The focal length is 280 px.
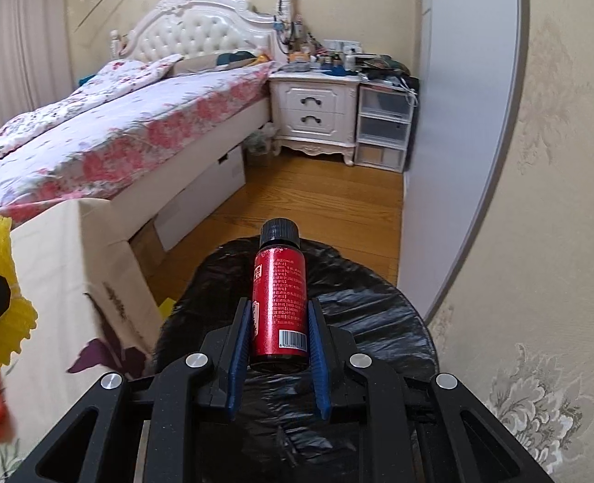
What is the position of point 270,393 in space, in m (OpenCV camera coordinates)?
(-0.028, 0.174, 0.290)

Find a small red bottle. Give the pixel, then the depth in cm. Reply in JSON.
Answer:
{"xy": [280, 304], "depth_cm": 10.8}

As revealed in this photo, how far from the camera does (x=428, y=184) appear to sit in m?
0.77

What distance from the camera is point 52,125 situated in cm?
90.7

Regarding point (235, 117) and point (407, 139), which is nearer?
point (235, 117)

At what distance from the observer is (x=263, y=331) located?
0.330 ft

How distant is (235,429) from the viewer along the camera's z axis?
0.856 feet

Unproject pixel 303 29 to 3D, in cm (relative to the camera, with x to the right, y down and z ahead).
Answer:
(6.7, -145.0, 154.3)

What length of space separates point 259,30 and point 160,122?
1.31 metres

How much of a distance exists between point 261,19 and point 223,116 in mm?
1034

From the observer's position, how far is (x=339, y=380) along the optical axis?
0.07 metres

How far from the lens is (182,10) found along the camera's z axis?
1.56 m

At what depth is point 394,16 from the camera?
1.33 m

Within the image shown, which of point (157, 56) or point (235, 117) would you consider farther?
point (157, 56)

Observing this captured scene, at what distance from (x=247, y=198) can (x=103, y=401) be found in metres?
1.43

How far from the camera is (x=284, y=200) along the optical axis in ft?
4.68

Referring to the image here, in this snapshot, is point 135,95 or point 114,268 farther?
point 135,95

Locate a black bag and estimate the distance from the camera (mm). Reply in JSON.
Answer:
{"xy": [371, 309], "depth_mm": 291}

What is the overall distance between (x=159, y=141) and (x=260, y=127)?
83.0 centimetres
